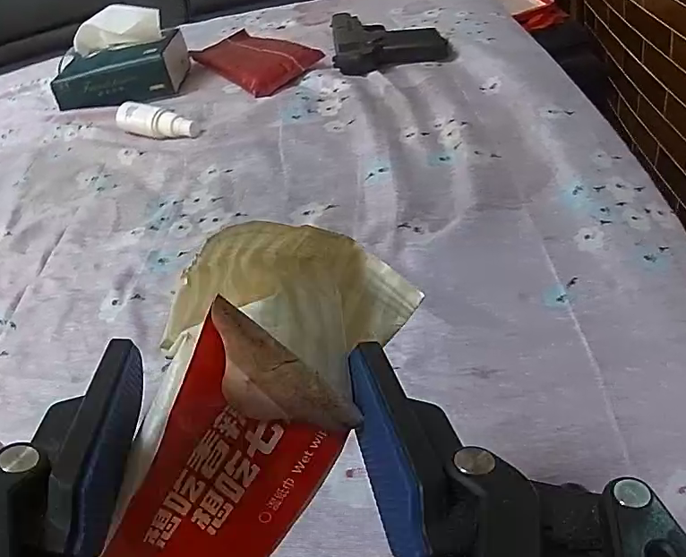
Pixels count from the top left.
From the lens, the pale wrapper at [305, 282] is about 119mm away.
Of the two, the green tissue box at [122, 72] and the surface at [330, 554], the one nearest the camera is the surface at [330, 554].
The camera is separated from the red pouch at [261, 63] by 534mm.
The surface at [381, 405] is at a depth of 96mm.
